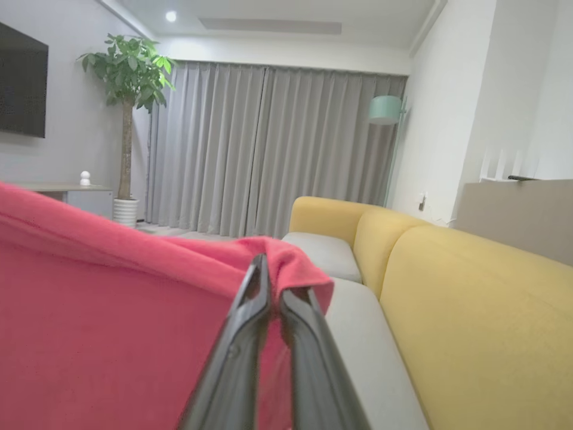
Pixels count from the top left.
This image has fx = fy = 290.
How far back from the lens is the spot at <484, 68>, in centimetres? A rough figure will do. 144 centimetres
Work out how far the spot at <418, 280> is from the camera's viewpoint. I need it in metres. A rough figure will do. 0.92 metres
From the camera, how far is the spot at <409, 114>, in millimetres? 2913 millimetres
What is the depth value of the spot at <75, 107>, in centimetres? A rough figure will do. 258 centimetres
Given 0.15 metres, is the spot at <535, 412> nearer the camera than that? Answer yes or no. no
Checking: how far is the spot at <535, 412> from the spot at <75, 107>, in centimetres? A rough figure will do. 337 centimetres
